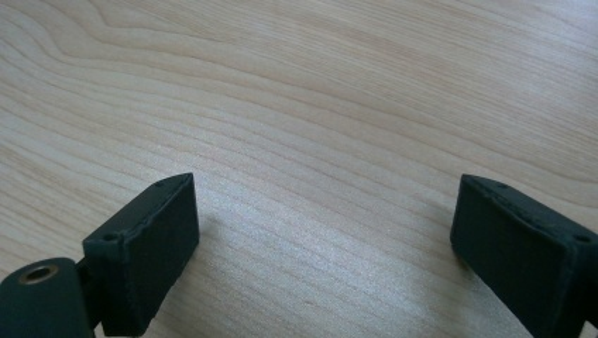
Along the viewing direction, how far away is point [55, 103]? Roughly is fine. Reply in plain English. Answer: The distance from the camera to point [55, 103] comes out to 13 centimeters.
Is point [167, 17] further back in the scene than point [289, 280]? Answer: yes
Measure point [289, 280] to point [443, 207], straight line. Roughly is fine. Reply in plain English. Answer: Between point [289, 280] and point [443, 207], the distance is 6 centimeters.
